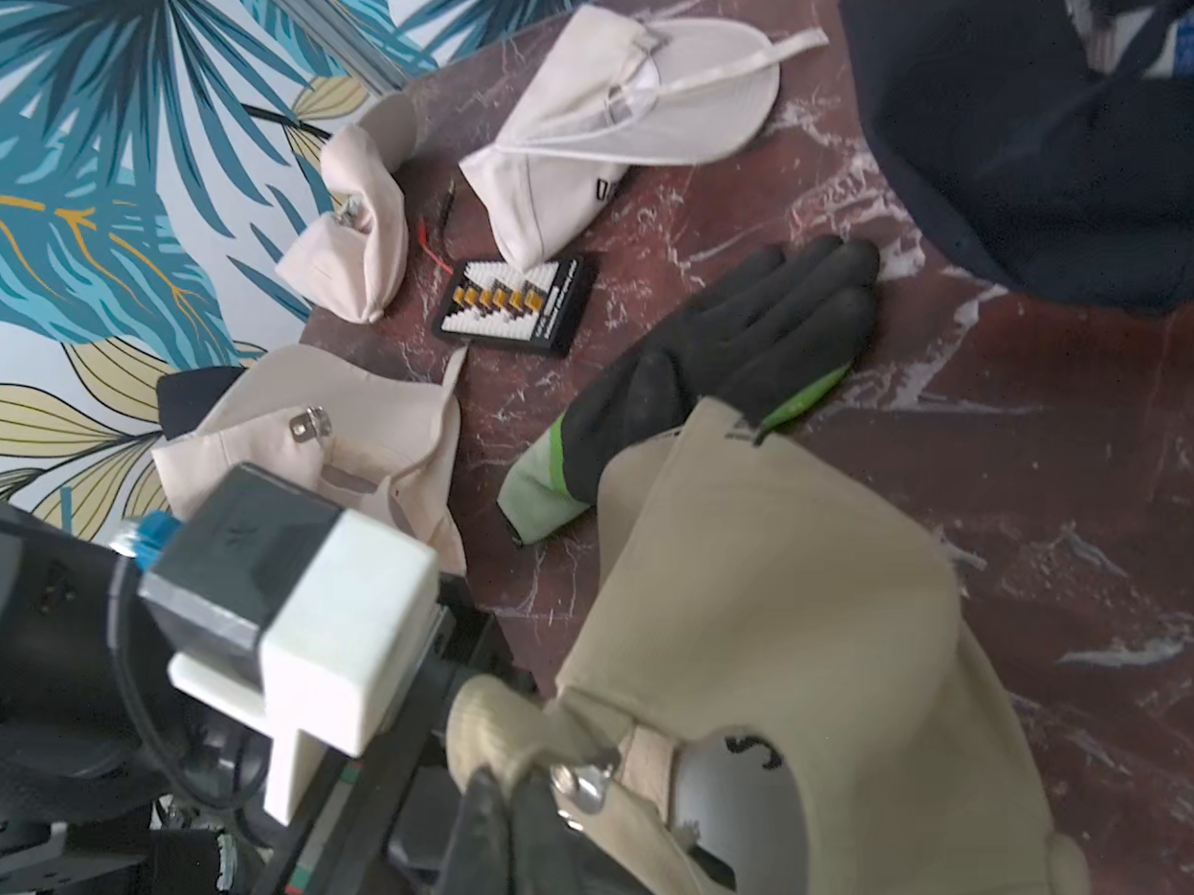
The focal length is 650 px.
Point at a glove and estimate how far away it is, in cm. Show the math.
Position in the image: (763, 342)
Endpoints: (511, 526), (878, 261)
Span in pixels = √((878 - 511)² + (526 - 261)²) = 453 px
Actual span ≈ 23.7 cm
Distance from the camera = focal length · actual span / span in pixels = 650 · 23.7 / 453 = 34.0 cm
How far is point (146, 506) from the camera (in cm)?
72.6
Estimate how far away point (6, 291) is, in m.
0.619
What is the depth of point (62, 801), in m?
0.186
